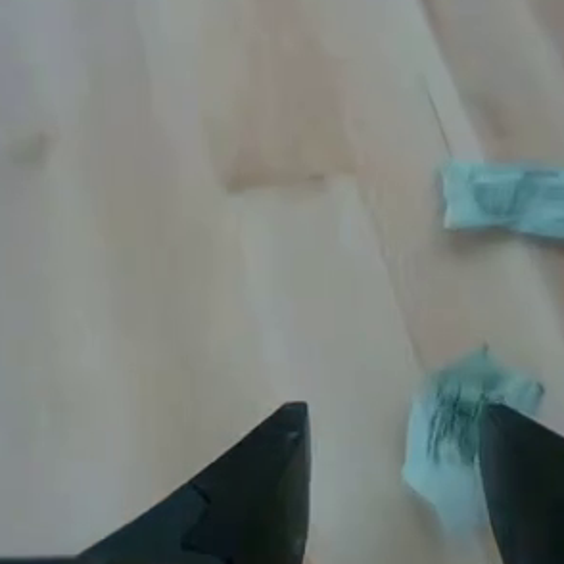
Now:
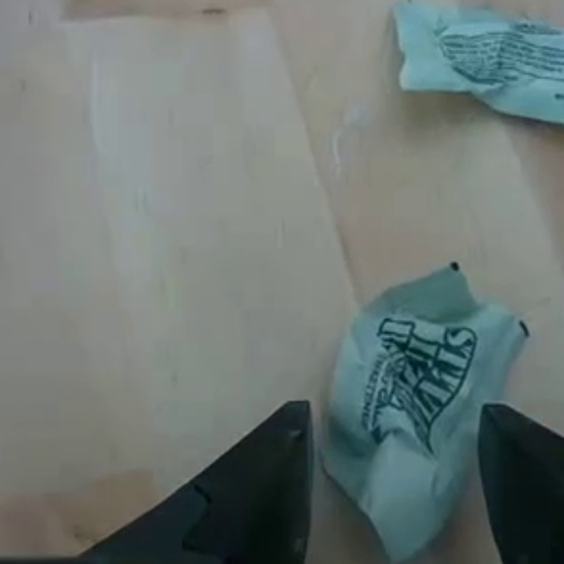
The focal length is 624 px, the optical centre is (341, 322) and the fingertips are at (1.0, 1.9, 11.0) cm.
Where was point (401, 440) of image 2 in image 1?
[452, 470]
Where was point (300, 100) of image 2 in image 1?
[378, 240]
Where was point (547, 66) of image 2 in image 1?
[550, 198]
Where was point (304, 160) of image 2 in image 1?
[382, 281]
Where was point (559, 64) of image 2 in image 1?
[559, 196]
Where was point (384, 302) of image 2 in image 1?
[440, 373]
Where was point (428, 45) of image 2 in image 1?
[464, 192]
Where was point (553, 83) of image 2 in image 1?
[555, 210]
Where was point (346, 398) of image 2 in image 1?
[415, 445]
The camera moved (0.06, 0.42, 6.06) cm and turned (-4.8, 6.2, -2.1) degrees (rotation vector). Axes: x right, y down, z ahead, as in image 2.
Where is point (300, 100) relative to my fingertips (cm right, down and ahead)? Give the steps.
Same point in image 1: (378, 240)
Lens distortion: small
Without the rotation = (378, 240) rotated by (4.8, -6.2, 2.1) degrees = (314, 186)
Disparity in y = 186 - 100 = 86 px
Pixels from centre = 186 - 322 = -136 px
Depth = (focal length × move down - pixels from centre × move ahead) / disparity = (624 × 0.42 - (-136) × 6.06) / 86 = (262.08 - (-824.16)) / 86 = 1086.24 / 86 = 12.6 cm
Right of the camera = (x - centre x) × depth / focal length = (300 - 341) × 12.6 / 624 = -0.8 cm
Down from the camera = (y - centre y) × depth / focal length = (100 - 322) × 12.6 / 624 = -4.5 cm
From the fingertips = (right, down, depth) - fingertips = (-0.8, -4.5, 12.6) - (1.0, 1.9, 11.0) = (-1.8, -6.4, 1.6) cm
Would the fingertips close on that exact spot? no
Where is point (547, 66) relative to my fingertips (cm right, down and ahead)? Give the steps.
Same point in image 1: (550, 198)
Lens distortion: small
Without the rotation = (550, 198) rotated by (4.8, -6.2, 2.1) degrees = (486, 154)
Disparity in y = 154 - 66 = 88 px
Pixels from centre = 154 - 322 = -168 px
Depth = (focal length × move down - pixels from centre × move ahead) / disparity = (624 × 0.42 - (-168) × 6.06) / 88 = (262.08 - (-1018.08)) / 88 = 1280.16 / 88 = 14.5 cm
Right of the camera = (x - centre x) × depth / focal length = (547 - 341) × 14.5 / 624 = 4.8 cm
Down from the camera = (y - centre y) × depth / focal length = (66 - 322) × 14.5 / 624 = -5.9 cm
From the fingertips = (right, down, depth) - fingertips = (4.8, -5.9, 14.5) - (1.0, 1.9, 11.0) = (3.8, -7.8, 3.5) cm
Would the fingertips close on that exact spot? no
